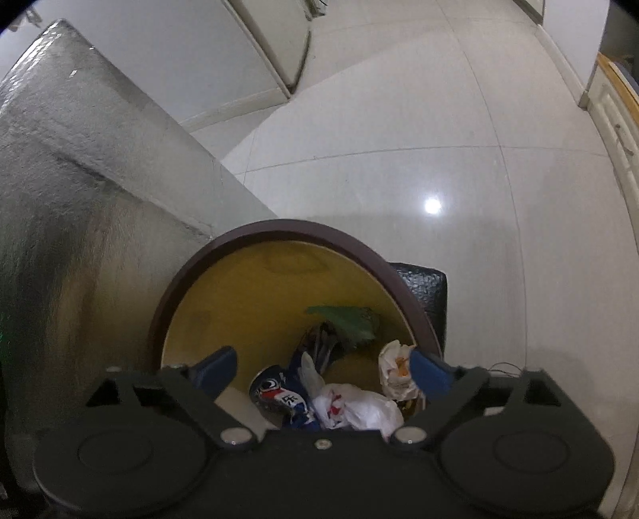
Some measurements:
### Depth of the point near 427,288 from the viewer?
Its depth is about 433 millimetres.

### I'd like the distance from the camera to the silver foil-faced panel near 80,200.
That's 234 millimetres.

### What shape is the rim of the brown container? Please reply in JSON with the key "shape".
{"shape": "round"}

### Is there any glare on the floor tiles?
Yes, one bright spot.

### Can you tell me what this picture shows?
A gripper camera looks down into a round bin holding some rubbish, standing on a glossy tiled floor beside a shiny silver surface.

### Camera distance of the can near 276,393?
Its depth is about 307 millimetres.

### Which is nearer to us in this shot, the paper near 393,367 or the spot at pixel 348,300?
The paper near 393,367 is the nearer one.

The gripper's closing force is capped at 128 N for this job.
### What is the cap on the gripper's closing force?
The closing force is capped at 128 N.

